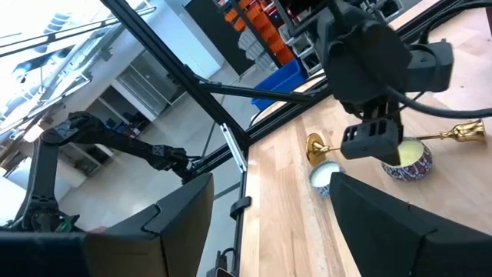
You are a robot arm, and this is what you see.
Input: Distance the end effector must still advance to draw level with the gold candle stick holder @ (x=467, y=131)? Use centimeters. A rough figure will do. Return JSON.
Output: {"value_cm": 20}
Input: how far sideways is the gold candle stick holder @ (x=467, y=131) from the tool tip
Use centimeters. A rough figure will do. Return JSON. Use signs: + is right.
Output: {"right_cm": 27}
